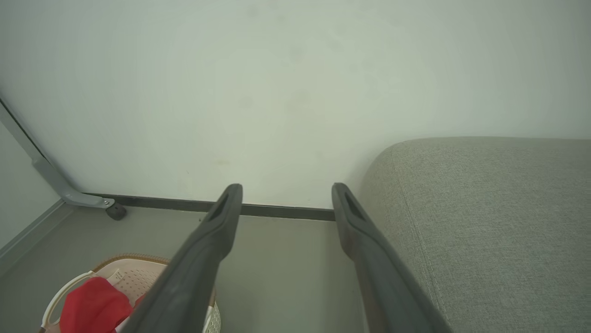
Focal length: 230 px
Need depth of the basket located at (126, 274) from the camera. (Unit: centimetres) 50.9
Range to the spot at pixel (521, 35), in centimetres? 35.1
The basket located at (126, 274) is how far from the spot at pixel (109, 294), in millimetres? 54
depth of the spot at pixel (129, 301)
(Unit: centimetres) 51.5
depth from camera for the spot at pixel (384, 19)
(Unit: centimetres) 37.2
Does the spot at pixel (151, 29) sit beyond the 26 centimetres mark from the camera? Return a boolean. true
